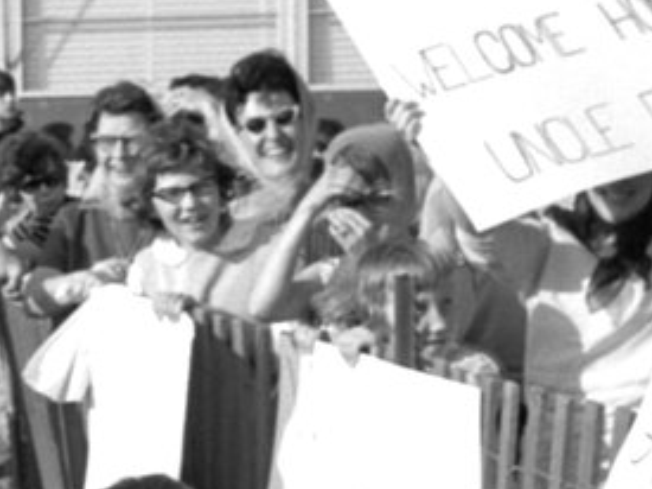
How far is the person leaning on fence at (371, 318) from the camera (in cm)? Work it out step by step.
Opposite edges: (326, 291), (501, 374)
Actual size: about 38.2 cm
Size in pixels = sqrt((501 - 326)^2 + (374 - 291)^2) = 194 px
Focal length: about 2150 px
Distance = focal length * actual size / size in pixels = 2150 * 38.2 / 194 = 423.4 cm
